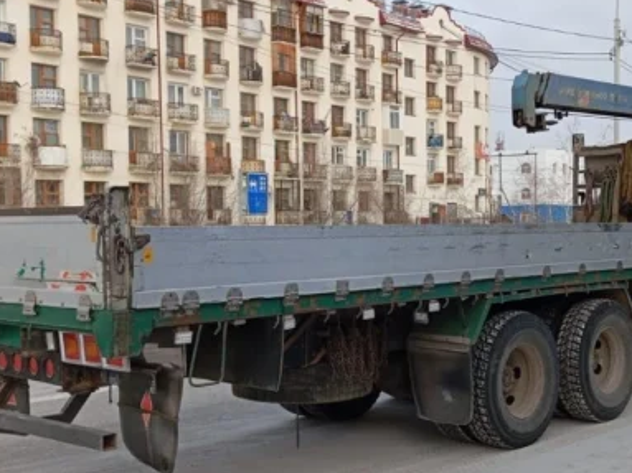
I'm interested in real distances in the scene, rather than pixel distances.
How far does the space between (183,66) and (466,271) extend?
47.6 meters

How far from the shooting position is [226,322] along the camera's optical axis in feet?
19.0

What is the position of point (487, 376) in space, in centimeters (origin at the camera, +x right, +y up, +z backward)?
(132, -108, -752)

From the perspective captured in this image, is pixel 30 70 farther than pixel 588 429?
Yes

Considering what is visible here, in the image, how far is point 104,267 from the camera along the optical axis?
17.1ft

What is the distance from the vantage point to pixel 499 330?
767 cm

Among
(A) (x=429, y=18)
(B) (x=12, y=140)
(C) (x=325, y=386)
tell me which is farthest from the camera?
(A) (x=429, y=18)

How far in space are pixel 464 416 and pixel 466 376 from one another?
0.32 m

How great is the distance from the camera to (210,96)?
182 feet

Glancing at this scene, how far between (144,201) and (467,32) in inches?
1289

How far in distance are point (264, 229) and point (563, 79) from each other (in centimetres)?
699

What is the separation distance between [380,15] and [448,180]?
13397 mm

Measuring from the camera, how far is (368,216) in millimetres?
59406

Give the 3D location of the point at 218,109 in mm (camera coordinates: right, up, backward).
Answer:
(-5282, 6945, -54978)

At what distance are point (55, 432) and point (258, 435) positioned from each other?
2962 mm

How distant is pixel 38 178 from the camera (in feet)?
155

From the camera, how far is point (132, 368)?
5.66m

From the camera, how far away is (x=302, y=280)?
237 inches

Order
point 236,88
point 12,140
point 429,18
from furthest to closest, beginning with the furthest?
point 429,18, point 236,88, point 12,140

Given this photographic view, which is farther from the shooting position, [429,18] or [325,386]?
[429,18]

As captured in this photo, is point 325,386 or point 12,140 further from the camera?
point 12,140

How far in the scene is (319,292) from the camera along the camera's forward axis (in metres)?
6.12

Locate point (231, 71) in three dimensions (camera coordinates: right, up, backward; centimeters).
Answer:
(-464, 919, -5596)
